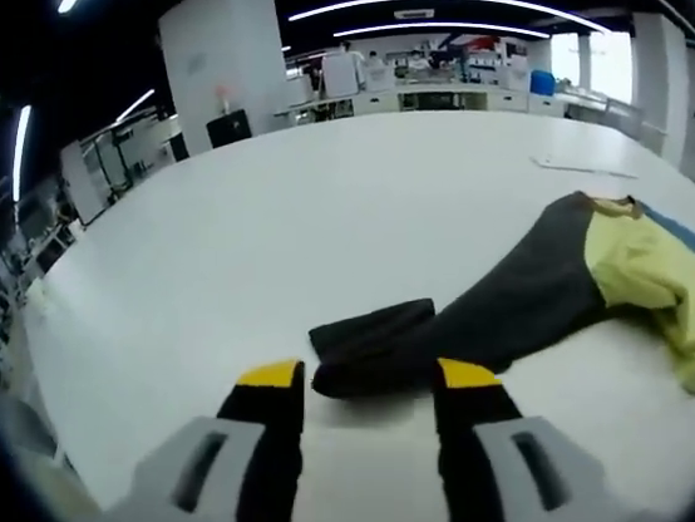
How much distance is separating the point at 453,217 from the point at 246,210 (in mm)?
316

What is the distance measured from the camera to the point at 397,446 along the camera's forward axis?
0.123 m

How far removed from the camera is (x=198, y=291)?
26.6 centimetres

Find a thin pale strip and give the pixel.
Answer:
(586, 167)

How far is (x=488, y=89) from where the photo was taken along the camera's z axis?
168.5cm

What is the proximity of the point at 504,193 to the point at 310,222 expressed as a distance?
26.4cm

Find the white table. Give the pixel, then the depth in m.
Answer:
(279, 234), 0.325 m

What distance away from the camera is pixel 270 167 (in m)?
0.575

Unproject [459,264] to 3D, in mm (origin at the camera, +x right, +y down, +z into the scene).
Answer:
(102, 3, 226)

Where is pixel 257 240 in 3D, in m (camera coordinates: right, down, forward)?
(-0.115, -0.026, 0.325)

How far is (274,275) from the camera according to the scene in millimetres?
263

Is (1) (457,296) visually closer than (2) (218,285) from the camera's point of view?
Yes

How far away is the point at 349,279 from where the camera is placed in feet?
0.785

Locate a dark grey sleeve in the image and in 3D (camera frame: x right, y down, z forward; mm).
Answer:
[456, 321], at (71, 41, 162)

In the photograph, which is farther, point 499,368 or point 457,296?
point 457,296

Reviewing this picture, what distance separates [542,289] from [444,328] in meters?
0.098

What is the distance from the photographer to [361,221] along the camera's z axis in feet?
1.019

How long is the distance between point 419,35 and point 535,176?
265.06 inches

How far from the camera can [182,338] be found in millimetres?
216

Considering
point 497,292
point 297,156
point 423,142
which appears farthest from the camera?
point 297,156
